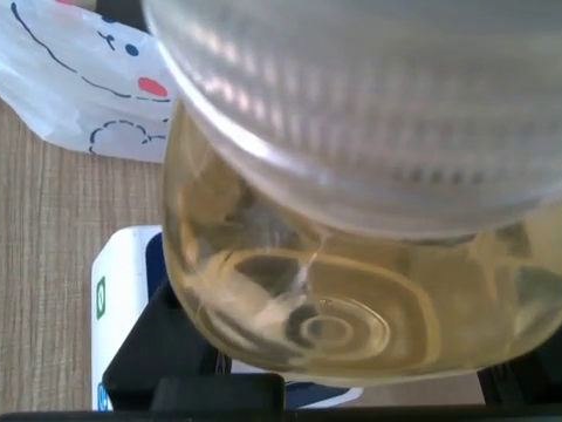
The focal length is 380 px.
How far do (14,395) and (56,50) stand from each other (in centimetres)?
15.3

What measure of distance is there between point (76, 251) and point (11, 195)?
0.129 feet

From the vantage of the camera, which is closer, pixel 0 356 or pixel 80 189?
pixel 0 356

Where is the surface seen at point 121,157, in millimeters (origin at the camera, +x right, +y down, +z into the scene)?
(-91, -31, 226)

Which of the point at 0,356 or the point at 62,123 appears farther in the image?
the point at 62,123

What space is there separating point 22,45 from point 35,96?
2.7 cm

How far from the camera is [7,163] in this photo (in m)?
0.19

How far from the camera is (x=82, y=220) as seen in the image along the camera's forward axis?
198 millimetres

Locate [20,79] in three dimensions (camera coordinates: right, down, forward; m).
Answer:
(-0.134, -0.068, 0.205)

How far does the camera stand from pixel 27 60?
197 millimetres

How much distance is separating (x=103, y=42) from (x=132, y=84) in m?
0.03

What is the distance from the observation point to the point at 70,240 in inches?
7.52

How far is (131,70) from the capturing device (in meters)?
0.20

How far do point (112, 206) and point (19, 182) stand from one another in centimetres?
4.2

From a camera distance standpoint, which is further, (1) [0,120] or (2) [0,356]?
(1) [0,120]

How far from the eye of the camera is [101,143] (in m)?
0.22

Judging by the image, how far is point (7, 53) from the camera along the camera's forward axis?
199 millimetres

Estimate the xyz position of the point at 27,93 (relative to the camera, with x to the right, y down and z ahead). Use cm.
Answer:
(-13.2, -6.2, 20.9)

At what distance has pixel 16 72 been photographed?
20.3 centimetres

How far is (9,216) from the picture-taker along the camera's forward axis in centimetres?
18.3

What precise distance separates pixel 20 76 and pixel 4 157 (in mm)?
44
